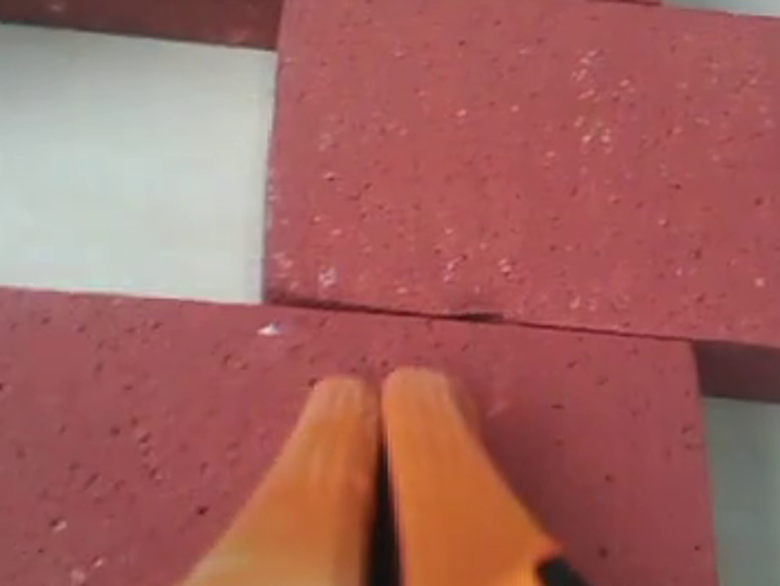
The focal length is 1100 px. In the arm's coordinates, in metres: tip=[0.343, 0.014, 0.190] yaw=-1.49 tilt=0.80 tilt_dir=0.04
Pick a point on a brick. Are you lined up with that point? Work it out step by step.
Brick: pixel (130, 524)
Going straight down, the gripper lands at: (341, 583)
Gap right in the picture ≈ -0.053 m
Gap up in the picture ≈ 0.013 m
Picture right, in the arm's axes = (cos(yaw), sin(yaw)) = (cos(-1.49), sin(-1.49)) = (0.081, -0.997)
Picture up, in the arm's axes = (-sin(yaw), cos(yaw)) = (0.997, 0.081)
Move = gap right * picture right + gap up * picture up = -0.053 * (0.081, -0.997) + 0.013 * (0.997, 0.081) = (0.009, 0.054) m
Goal = tip + move = (0.343, 0.014) + (0.009, 0.054) = (0.352, 0.068) m
Length of the move = sqrt(0.009^2 + 0.054^2) = 0.055 m
Lined up (within 0.02 m)? 0.055 >= 0.02, so no
